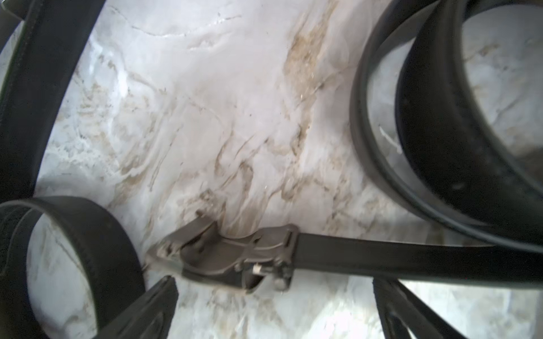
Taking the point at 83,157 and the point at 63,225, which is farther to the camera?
the point at 83,157

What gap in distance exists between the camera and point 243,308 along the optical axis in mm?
130

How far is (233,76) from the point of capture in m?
0.134

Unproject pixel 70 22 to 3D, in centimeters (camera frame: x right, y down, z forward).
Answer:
(-16.8, -12.3, 16.2)

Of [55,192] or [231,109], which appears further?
[55,192]

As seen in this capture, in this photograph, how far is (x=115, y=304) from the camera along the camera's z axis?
134mm

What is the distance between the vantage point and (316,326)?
0.385ft

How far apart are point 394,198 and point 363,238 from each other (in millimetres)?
27

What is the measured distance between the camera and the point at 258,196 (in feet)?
0.422

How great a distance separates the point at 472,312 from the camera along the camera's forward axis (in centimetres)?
9.8

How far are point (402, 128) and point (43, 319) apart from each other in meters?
0.347

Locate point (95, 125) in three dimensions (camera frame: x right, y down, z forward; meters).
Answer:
(-0.154, -0.042, 0.170)

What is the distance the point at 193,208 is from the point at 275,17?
13.7 cm

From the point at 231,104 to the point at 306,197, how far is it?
0.080m

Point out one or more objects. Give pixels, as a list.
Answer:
- grey buckle [229,255]
- coil [441,132]

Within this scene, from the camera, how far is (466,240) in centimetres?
9.9

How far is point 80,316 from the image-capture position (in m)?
0.175

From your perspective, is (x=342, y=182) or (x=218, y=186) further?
(x=218, y=186)
